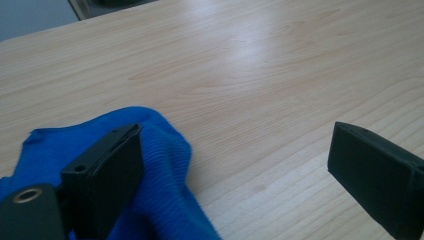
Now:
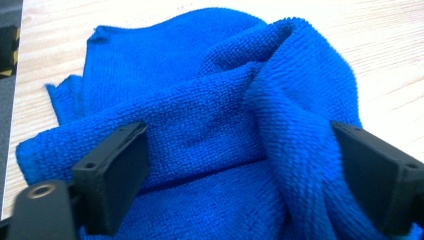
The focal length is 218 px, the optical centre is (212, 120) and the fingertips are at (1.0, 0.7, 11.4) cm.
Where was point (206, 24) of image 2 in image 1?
[120, 121]
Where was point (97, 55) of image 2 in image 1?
[30, 155]
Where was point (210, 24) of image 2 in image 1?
[122, 121]
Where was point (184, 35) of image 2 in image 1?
[103, 130]
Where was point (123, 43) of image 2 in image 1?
[54, 141]
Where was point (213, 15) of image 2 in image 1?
[126, 113]
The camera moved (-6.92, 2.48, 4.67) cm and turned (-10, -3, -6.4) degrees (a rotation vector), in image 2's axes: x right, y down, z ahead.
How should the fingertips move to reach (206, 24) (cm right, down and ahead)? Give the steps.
Same point in image 1: (120, 121)
Lens distortion: small
With the camera's turn undone = (120, 121) rotated by (10, 3, 6.4) degrees = (134, 73)
Parallax in x = 134 - 206 = -72 px
Pixels from centre = 134 - 212 = -78 px
Depth = (focal length · move right - pixels from centre · move ahead) / parallax = (218 · (-6.92) - (-78) · 4.67) / (-72) = (-1508.56 - (-364.26)) / (-72) = -1144.3 / (-72) = 15.9 cm
Right of the camera = (x - centre x) · depth / focal length = (206 - 212) · 15.9 / 218 = -0.4 cm
Down from the camera = (y - centre y) · depth / focal length = (24 - 120) · 15.9 / 218 = -7.0 cm
Offset = (right, down, depth) - fingertips = (-0.4, -7.0, 15.9) - (1.0, 0.7, 11.4) = (-1.4, -7.7, 4.5) cm
Between the fingers? no
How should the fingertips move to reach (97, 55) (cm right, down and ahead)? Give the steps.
Same point in image 1: (30, 155)
Lens distortion: small
With the camera's turn undone = (30, 155) rotated by (10, 3, 6.4) degrees = (49, 97)
Parallax in x = 49 - 97 = -48 px
Pixels from centre = 49 - 212 = -163 px
Depth = (focal length · move right - pixels from centre · move ahead) / parallax = (218 · (-6.92) - (-163) · 4.67) / (-48) = (-1508.56 - (-761.21)) / (-48) = -747.35 / (-48) = 15.6 cm
Right of the camera = (x - centre x) · depth / focal length = (97 - 212) · 15.6 / 218 = -8.2 cm
Down from the camera = (y - centre y) · depth / focal length = (55 - 120) · 15.6 / 218 = -4.7 cm
Offset = (right, down, depth) - fingertips = (-8.2, -4.7, 15.6) - (1.0, 0.7, 11.4) = (-9.2, -5.4, 4.2) cm
Between the fingers? no
